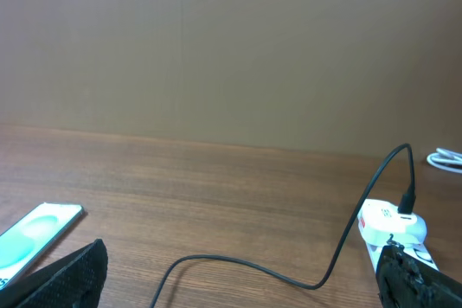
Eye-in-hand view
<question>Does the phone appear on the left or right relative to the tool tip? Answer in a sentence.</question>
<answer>I'd say left.</answer>
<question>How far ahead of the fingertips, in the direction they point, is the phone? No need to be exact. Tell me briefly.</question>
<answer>About 17 centimetres.</answer>
